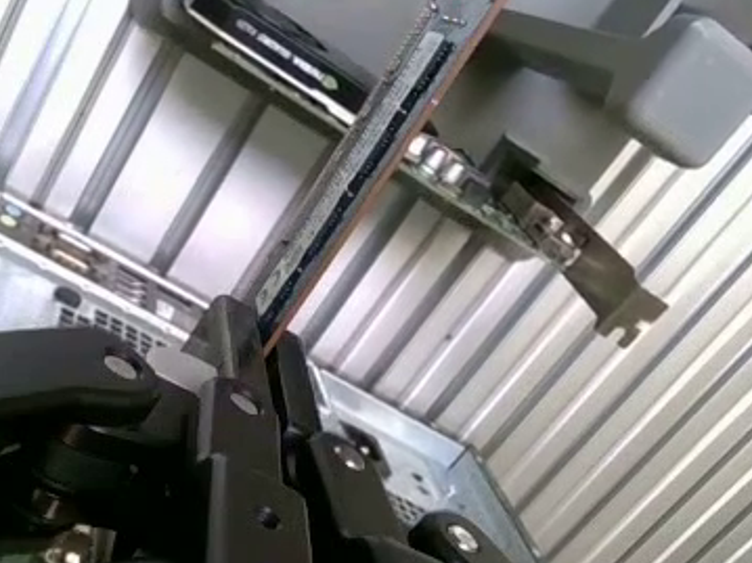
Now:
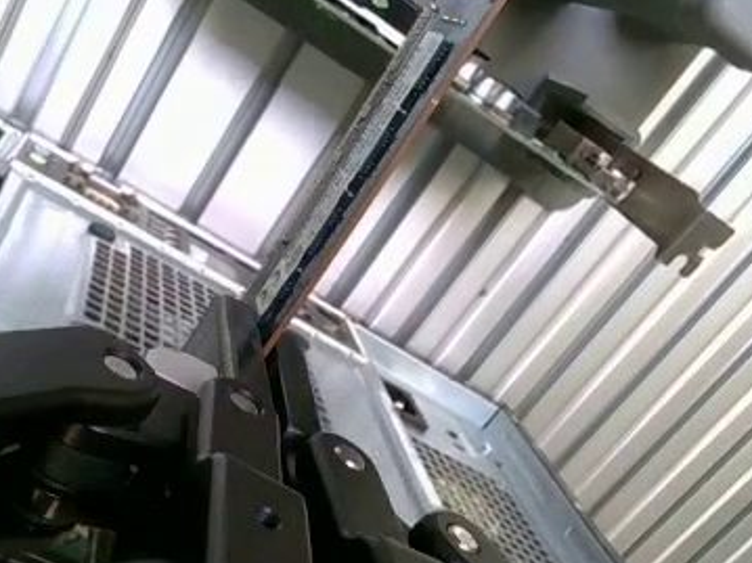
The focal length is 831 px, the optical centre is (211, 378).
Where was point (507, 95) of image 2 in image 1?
[457, 167]
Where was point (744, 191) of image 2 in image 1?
[701, 241]
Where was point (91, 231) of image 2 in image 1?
[56, 296]
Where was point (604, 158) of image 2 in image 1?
[554, 222]
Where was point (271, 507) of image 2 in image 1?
on the gripper
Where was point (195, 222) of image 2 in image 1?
[165, 275]
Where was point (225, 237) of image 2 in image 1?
[194, 288]
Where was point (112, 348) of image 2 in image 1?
on the gripper
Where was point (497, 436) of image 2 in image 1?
[462, 477]
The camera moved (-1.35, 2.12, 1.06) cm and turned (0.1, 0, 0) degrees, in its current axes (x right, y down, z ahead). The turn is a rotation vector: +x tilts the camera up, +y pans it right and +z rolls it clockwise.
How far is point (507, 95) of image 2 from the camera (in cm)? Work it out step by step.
In image 1: (457, 167)
Lens distortion: small
Without the rotation = (457, 167) rotated by (-0.1, 0, 0) degrees = (457, 169)
Shift in y = 169 − 95 = 74 px
Pixels from centre = 169 − 378 = -209 px
Depth = (focal length × move down − pixels from centre × move ahead) / shift = (831 × 2.12 − (-209) × 1.06) / 74 = (1761.72 − (-221.54)) / 74 = 1983.26 / 74 = 26.8 cm
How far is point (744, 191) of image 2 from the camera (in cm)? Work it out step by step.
In image 1: (701, 241)
Lens distortion: small
Without the rotation = (701, 241) rotated by (-0.1, 0, 0) degrees = (701, 242)
Shift in y = 242 − 191 = 51 px
Pixels from centre = 242 − 378 = -136 px
Depth = (focal length × move down − pixels from centre × move ahead) / shift = (831 × 2.12 − (-136) × 1.06) / 51 = (1761.72 − (-144.16)) / 51 = 1905.88 / 51 = 37.4 cm
